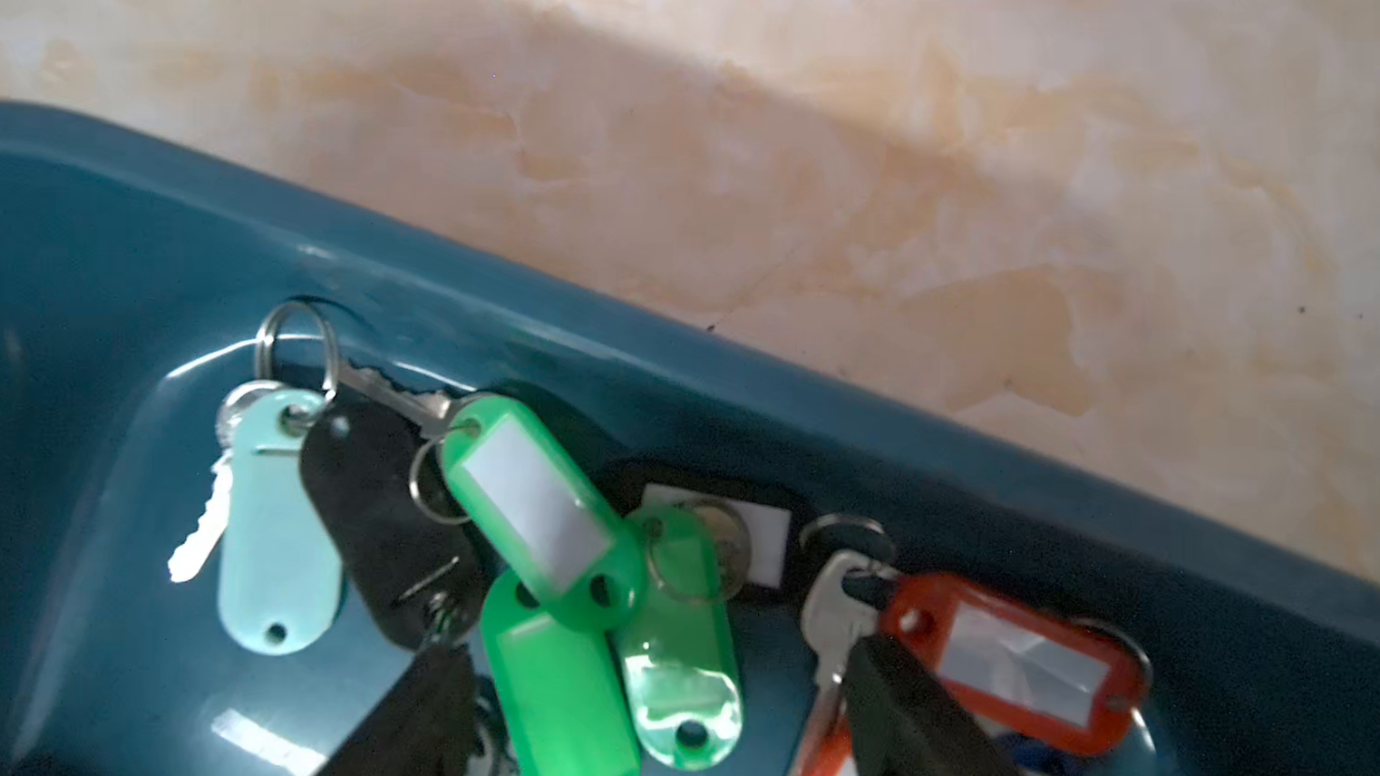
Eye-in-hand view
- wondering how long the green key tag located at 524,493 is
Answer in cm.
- 4.9 centimetres.
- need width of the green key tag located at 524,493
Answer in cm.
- 2.1 centimetres.
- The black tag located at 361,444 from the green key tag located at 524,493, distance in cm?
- 3.5 centimetres.
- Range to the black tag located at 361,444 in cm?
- 12.1 centimetres.
